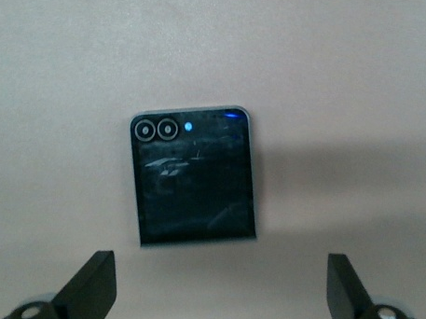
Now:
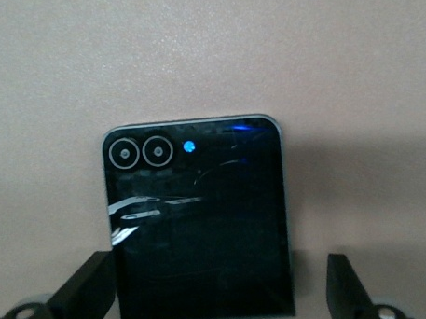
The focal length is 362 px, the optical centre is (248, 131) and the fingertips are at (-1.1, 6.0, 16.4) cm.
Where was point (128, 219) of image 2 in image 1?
[146, 175]
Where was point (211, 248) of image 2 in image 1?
[202, 195]
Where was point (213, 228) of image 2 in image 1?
[204, 182]
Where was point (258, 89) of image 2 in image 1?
[235, 89]
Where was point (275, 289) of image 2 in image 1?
[244, 222]
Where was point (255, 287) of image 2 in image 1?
[230, 222]
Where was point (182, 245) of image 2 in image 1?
[183, 192]
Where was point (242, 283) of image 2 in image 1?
[222, 219]
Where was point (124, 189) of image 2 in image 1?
[144, 154]
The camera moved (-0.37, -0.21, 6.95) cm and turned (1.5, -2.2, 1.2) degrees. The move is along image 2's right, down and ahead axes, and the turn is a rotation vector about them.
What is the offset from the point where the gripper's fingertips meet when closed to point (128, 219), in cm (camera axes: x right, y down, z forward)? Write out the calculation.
In image 1: (146, 175)
Lens distortion: small
Corrected for the turn = (146, 175) rotated by (-1.5, 2.2, -1.2) degrees = (162, 186)
Disparity in x = 162 - 128 = 34 px
Pixels from centre = 162 - 248 = -86 px
Depth = (focal length * move right - pixels from centre * move ahead) / disparity = (362 * (-0.37) - (-86) * 6.95) / 34 = (-133.94 - (-597.7)) / 34 = 463.76 / 34 = 13.6 cm
Right of the camera = (x - centre x) * depth / focal length = (128 - 248) * 13.6 / 362 = -4.5 cm
Down from the camera = (y - centre y) * depth / focal length = (219 - 131) * 13.6 / 362 = 3.3 cm
Offset = (right, down, depth) - fingertips = (-4.5, 3.3, 13.6) - (-1.1, 6.0, 16.4) = (-3.4, -2.7, -2.8) cm
If I closed now, would that point be between the fingertips? no
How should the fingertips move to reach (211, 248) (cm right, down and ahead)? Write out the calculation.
In image 1: (202, 195)
Lens distortion: small
Corrected for the turn = (202, 195) rotated by (-1.5, 2.2, -1.2) degrees = (217, 205)
Disparity in y = 205 - 248 = -43 px
Pixels from centre = 205 - 131 = 74 px
Depth = (focal length * move down - pixels from centre * move ahead) / disparity = (362 * (-0.21) - 74 * 6.95) / (-43) = (-76.02 - 514.3) / (-43) = -590.32 / (-43) = 13.7 cm
Right of the camera = (x - centre x) * depth / focal length = (211 - 248) * 13.7 / 362 = -1.4 cm
Down from the camera = (y - centre y) * depth / focal length = (248 - 131) * 13.7 / 362 = 4.4 cm
Offset = (right, down, depth) - fingertips = (-1.4, 4.4, 13.7) - (-1.1, 6.0, 16.4) = (-0.3, -1.6, -2.7) cm
If I closed now, would that point be between the fingertips? no
